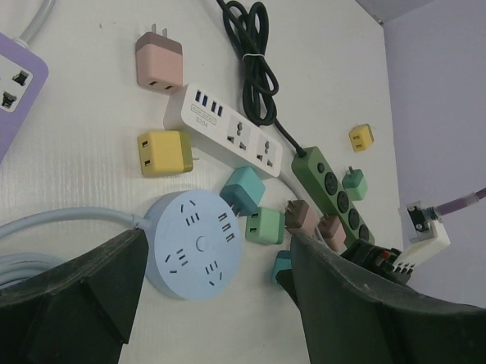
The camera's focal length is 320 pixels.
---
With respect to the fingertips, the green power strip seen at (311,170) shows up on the right side of the frame.
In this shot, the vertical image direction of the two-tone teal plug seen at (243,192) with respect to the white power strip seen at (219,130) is down.
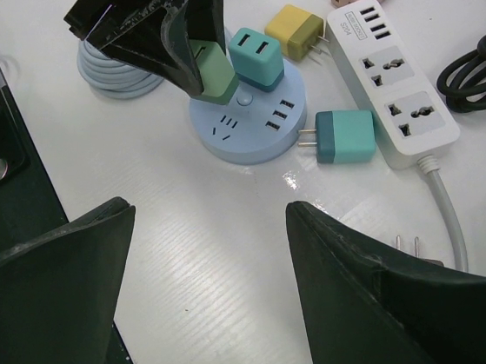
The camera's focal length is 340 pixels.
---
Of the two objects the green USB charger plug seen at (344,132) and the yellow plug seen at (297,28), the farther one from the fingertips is the yellow plug.
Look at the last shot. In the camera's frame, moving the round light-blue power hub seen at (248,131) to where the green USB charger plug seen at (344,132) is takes 7.7 cm right, 0.2 cm down and 2.0 cm back.
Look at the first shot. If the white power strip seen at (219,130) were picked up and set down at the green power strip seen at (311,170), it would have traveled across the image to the right.
